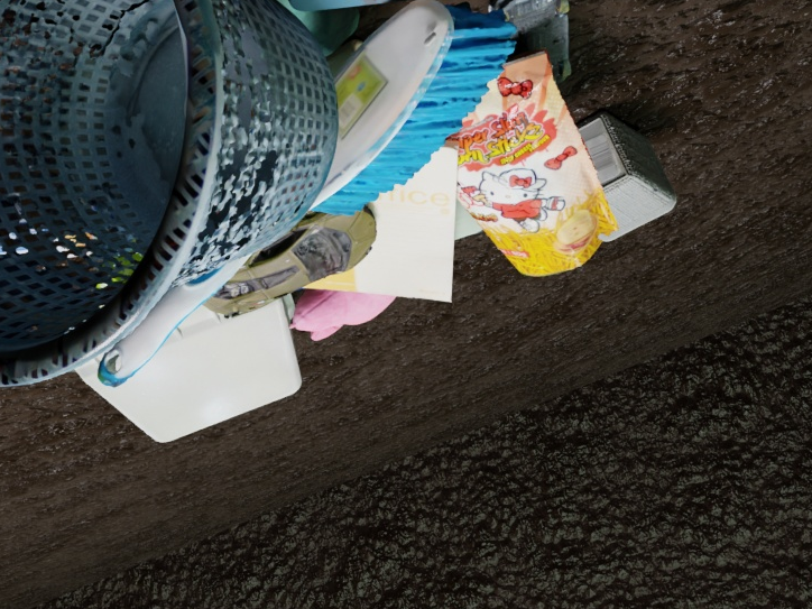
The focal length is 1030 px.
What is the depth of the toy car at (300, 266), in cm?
81.5
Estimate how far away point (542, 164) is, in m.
0.752
